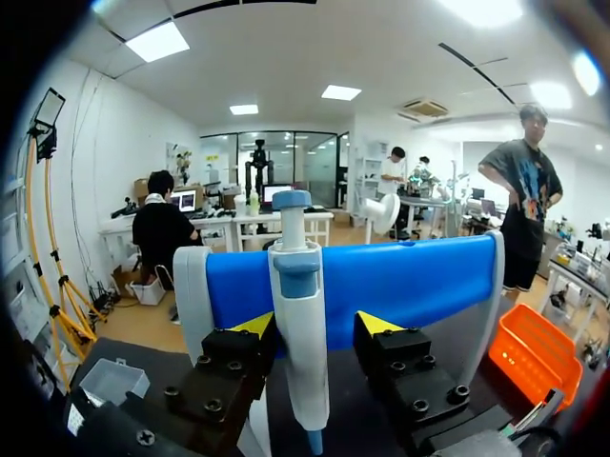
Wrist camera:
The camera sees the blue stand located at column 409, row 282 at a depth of 12.8 cm.
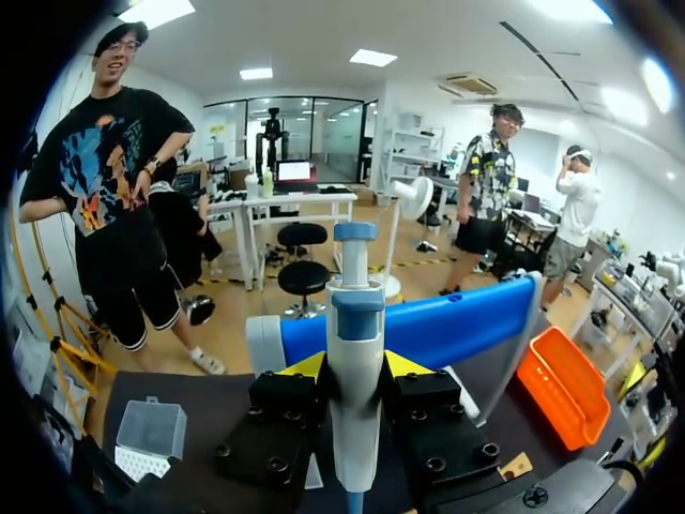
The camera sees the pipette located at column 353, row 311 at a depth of 8.3 cm.
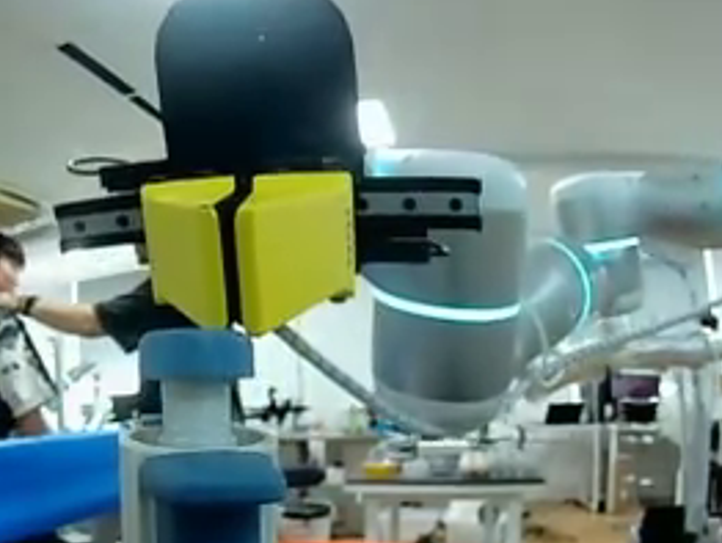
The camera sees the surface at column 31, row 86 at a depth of 248.5 cm.
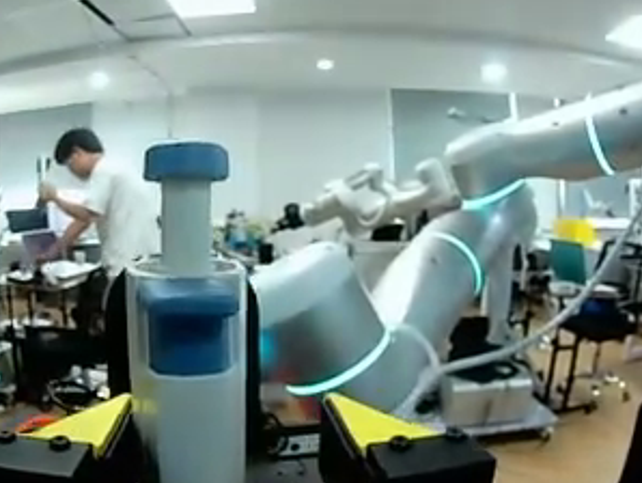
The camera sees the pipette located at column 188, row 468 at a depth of 7.7 cm.
